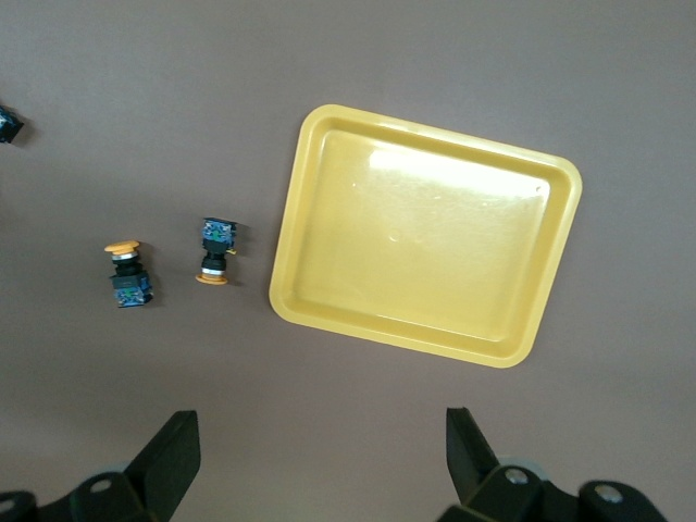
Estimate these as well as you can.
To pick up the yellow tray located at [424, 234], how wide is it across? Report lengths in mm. 329 mm
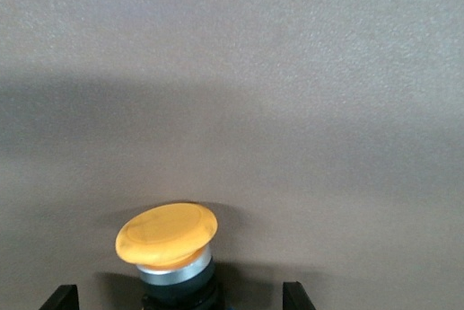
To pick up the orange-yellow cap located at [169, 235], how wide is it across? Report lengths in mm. 36 mm
